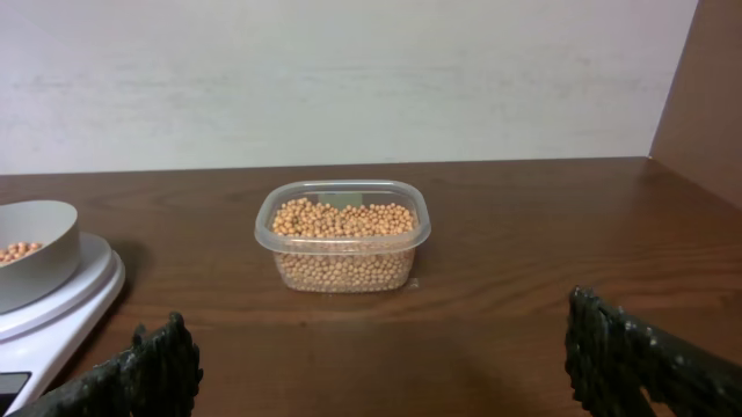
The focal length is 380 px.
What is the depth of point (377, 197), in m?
0.41
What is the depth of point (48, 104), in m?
0.57
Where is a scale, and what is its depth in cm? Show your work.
Pixel: (44, 328)
Endpoints: (24, 306), (77, 347)
Apparent size = sqrt((77 - 24)^2 + (347 - 306)^2) = 67 px
Physical size: about 5.5 cm
Depth = focal length * physical size / apparent size = 380 * 5.5 / 67 = 31.2 cm
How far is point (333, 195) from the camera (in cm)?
41.2
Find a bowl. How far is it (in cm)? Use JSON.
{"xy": [39, 221], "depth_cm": 36.3}
